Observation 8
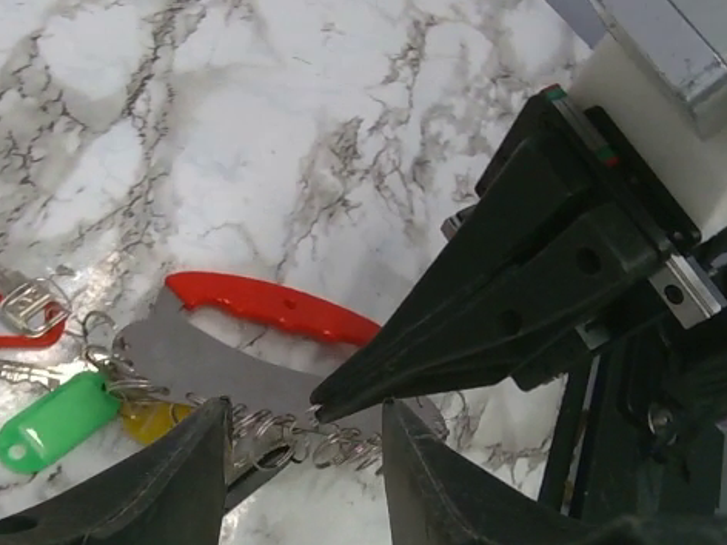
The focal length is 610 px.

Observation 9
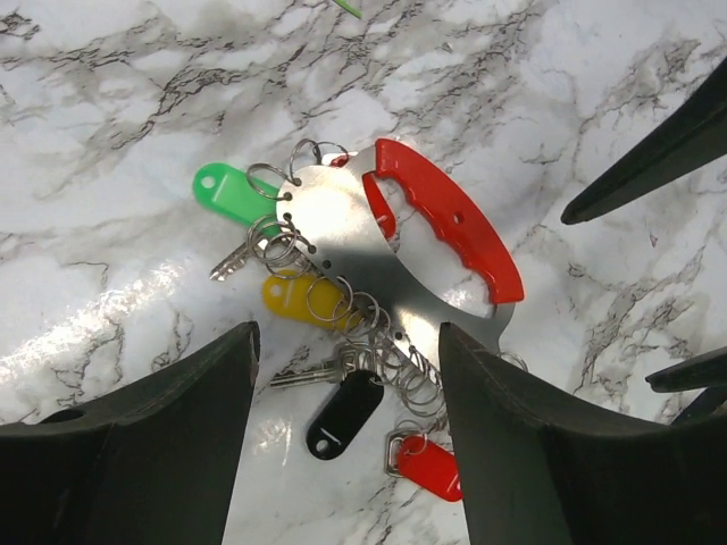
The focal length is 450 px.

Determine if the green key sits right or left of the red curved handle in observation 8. Left.
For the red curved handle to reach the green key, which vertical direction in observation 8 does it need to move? Down.
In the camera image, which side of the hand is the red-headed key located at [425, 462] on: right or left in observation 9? Right.
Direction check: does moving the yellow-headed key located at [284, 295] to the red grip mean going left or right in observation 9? Right.
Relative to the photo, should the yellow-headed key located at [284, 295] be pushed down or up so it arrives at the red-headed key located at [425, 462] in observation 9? Down.
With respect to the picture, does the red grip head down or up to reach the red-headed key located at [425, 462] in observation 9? Down.
